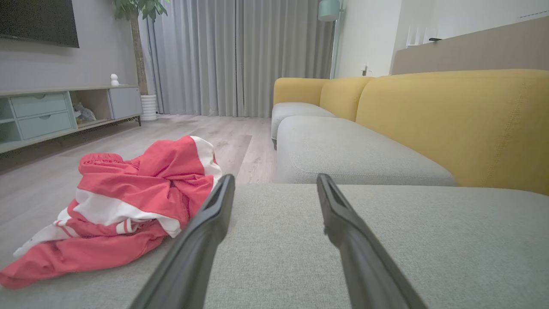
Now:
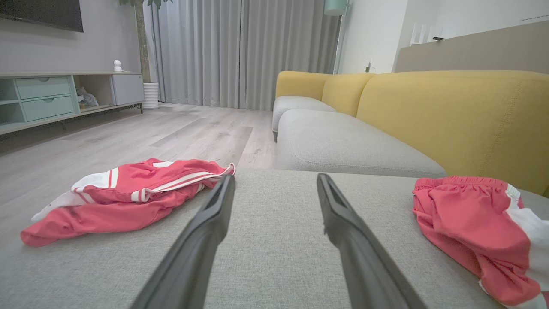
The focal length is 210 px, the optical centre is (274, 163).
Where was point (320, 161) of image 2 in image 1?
[321, 171]
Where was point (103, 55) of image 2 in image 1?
[99, 70]
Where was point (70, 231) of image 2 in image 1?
[51, 270]
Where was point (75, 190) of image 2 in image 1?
[58, 224]
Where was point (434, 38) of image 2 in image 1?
[430, 39]
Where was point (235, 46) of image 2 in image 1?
[231, 55]
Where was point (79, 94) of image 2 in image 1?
[76, 110]
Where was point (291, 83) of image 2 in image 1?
[288, 89]
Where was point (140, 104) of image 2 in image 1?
[137, 116]
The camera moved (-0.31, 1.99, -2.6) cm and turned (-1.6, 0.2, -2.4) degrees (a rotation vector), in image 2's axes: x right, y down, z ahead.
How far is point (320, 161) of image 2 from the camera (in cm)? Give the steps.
Match in image 1: (321, 171)
Lens distortion: small
Corrected for the turn = (321, 171) rotated by (1.6, -0.2, 2.4) degrees = (320, 167)
Disparity in y = 167 − 161 = 6 px, too small to triangulate
Estimated depth ≈ 67.7 cm
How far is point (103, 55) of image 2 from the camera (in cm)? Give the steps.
Match in image 1: (99, 70)
Lens distortion: too large to triangulate
Estimated depth ≈ 231.3 cm
